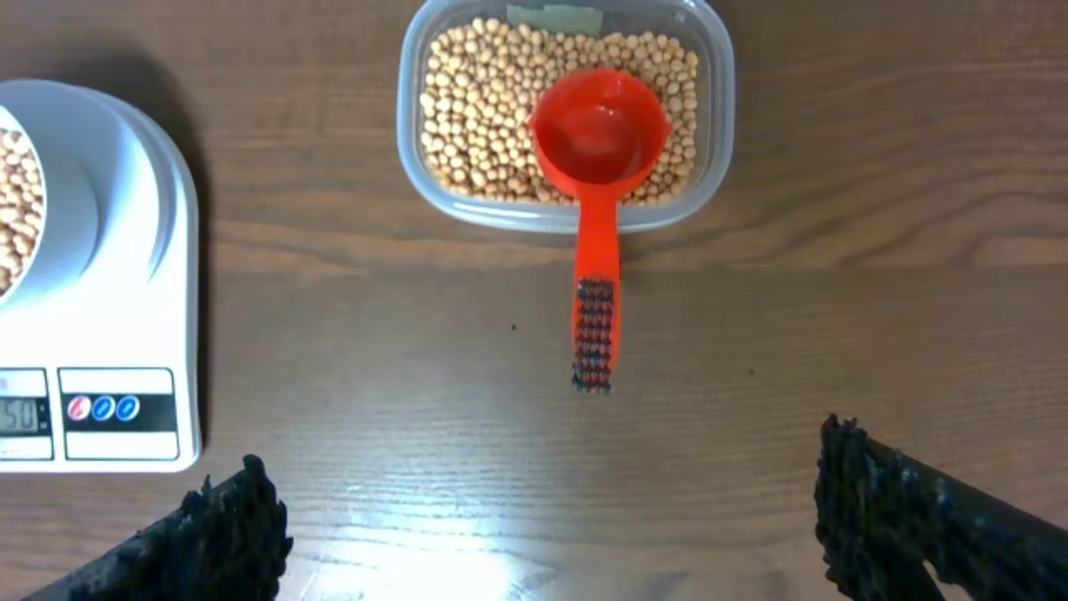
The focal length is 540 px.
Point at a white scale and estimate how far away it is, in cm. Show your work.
Pixel: (97, 344)
Opposite edges: (100, 94), (100, 471)
Span in pixels = 471 - 94 = 377 px
True span ~ 21.5 cm
Distance = focal length * true span / span in pixels = 540 * 21.5 / 377 = 30.8 cm
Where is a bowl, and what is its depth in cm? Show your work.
Pixel: (64, 247)
Opposite edges: (49, 127), (49, 294)
Span in pixels = 294 - 127 = 167 px
True span ~ 8.4 cm
Distance = focal length * true span / span in pixels = 540 * 8.4 / 167 = 27.2 cm
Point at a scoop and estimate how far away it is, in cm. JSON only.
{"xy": [598, 122], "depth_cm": 27.3}
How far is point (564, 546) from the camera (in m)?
0.323
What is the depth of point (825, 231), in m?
0.325
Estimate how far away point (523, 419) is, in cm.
32.5
